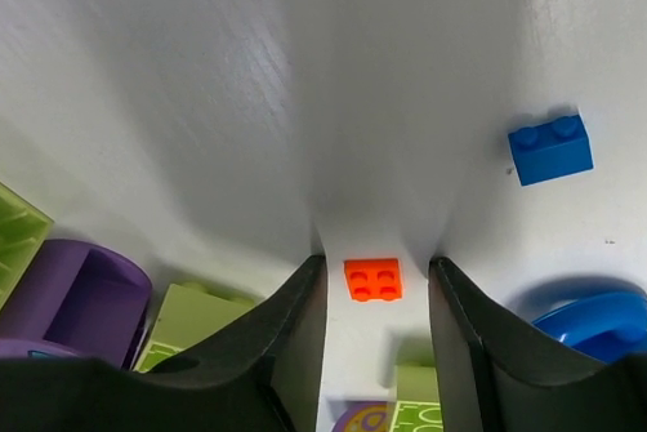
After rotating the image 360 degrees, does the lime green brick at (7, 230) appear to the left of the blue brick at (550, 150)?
yes
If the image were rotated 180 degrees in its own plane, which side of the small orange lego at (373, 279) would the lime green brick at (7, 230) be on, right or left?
right
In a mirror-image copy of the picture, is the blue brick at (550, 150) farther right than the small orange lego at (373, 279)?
no
